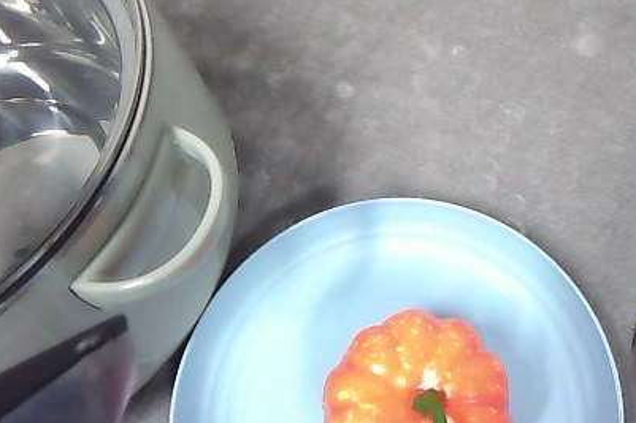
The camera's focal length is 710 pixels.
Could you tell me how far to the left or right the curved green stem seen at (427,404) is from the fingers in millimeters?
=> 17 to the right
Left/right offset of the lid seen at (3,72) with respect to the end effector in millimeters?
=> 199 to the left
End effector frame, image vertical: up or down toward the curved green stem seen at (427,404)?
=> down
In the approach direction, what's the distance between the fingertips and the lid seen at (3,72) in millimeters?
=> 259
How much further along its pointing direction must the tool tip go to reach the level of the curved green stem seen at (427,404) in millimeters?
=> 116
